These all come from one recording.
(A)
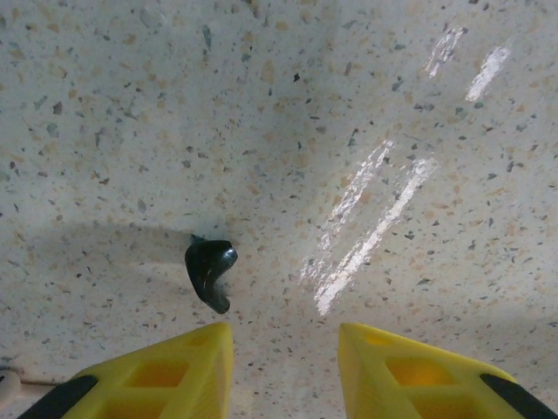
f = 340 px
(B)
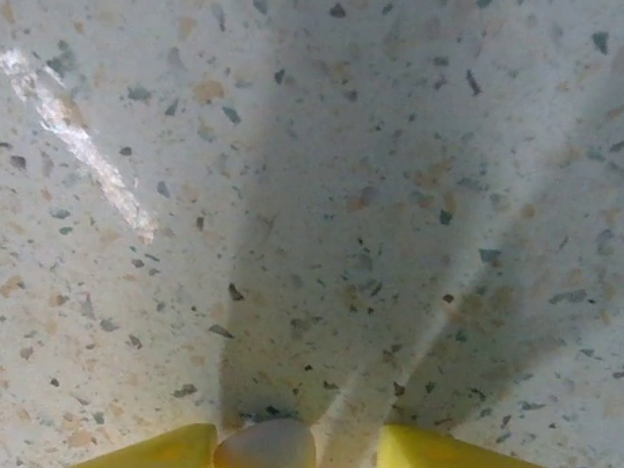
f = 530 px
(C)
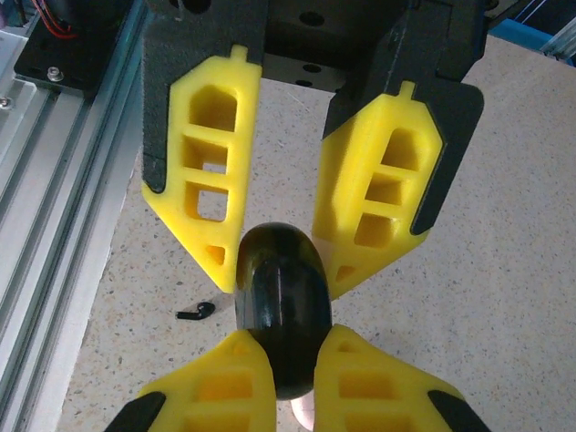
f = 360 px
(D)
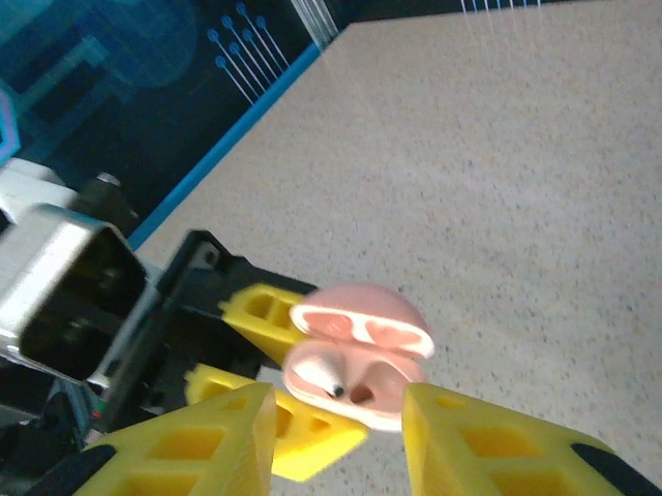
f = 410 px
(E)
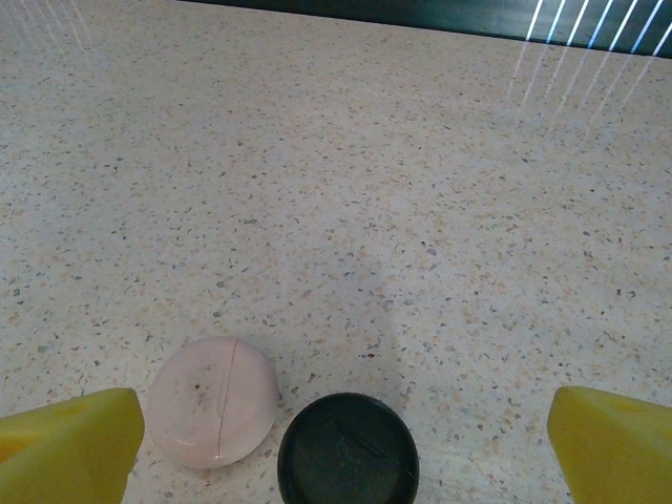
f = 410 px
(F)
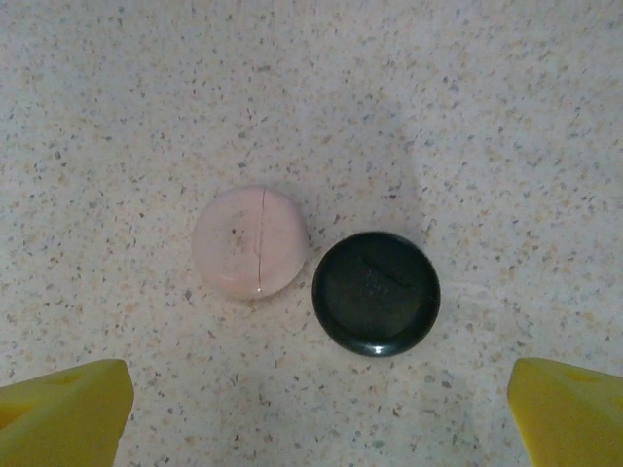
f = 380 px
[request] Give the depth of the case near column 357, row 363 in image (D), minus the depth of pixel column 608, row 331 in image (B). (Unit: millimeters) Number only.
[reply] 52
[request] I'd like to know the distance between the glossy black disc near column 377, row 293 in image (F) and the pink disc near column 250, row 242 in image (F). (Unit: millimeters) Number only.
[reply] 54
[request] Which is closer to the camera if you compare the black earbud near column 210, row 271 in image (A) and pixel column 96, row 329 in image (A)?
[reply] black earbud near column 210, row 271 in image (A)
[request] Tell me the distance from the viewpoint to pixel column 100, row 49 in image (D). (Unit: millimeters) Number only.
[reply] 610
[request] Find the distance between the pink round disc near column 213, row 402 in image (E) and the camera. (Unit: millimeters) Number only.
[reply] 149
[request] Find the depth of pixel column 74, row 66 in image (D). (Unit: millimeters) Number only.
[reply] 597
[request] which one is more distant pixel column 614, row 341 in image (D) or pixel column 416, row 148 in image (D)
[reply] pixel column 416, row 148 in image (D)
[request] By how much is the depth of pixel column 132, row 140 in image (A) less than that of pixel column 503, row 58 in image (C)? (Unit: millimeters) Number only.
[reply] 507
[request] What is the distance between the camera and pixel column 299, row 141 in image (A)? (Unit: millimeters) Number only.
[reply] 97
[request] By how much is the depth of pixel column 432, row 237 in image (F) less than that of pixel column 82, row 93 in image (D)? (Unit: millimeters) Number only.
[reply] 447
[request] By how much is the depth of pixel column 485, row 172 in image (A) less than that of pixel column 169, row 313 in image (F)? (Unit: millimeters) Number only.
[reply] 62
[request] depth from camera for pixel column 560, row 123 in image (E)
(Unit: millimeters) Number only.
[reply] 298
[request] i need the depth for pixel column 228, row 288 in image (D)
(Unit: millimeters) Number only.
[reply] 165
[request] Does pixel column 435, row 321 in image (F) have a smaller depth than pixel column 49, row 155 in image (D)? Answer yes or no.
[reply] yes
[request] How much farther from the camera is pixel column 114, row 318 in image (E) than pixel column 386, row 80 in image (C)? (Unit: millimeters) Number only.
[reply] 110
